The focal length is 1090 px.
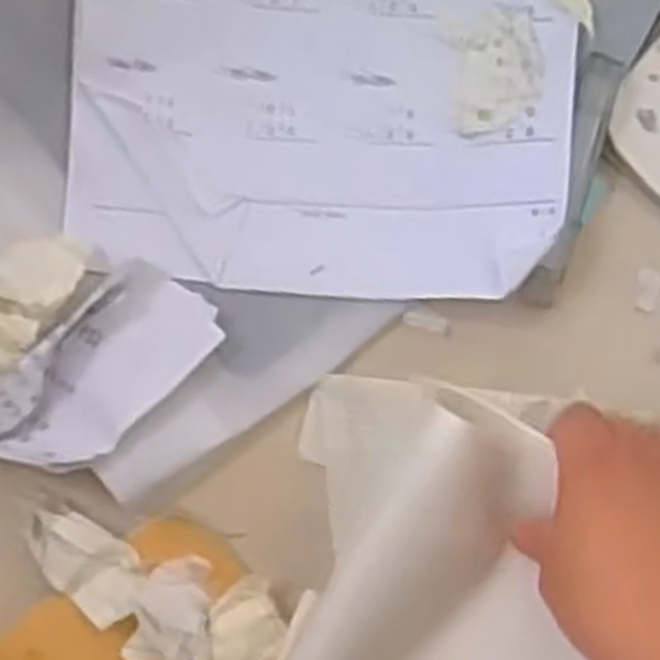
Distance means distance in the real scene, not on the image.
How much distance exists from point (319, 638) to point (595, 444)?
131mm

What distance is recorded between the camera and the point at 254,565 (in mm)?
463

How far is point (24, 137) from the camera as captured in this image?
48.6 cm

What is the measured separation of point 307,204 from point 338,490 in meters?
0.124

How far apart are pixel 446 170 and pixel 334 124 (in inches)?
2.11

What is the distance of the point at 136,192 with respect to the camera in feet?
1.584

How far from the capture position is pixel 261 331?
471mm

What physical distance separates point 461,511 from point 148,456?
5.02 inches

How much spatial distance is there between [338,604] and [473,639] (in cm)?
7.3

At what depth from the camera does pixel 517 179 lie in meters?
0.468

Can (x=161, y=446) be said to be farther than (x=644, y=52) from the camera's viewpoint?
No

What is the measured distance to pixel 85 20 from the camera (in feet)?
1.581

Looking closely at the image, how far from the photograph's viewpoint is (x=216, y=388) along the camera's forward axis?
1.509ft

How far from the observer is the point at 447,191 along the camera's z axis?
47.5cm

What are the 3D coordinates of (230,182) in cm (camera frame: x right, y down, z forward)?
(-4.2, -6.2, 48.6)

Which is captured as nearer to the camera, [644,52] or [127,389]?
[127,389]

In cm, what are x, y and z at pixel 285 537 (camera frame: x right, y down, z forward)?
(-1.9, 8.9, 46.7)

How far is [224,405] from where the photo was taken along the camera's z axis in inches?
18.03

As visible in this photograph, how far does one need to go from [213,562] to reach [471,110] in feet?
0.725

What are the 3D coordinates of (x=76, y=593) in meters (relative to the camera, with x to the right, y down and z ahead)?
(-0.099, 0.104, 0.437)
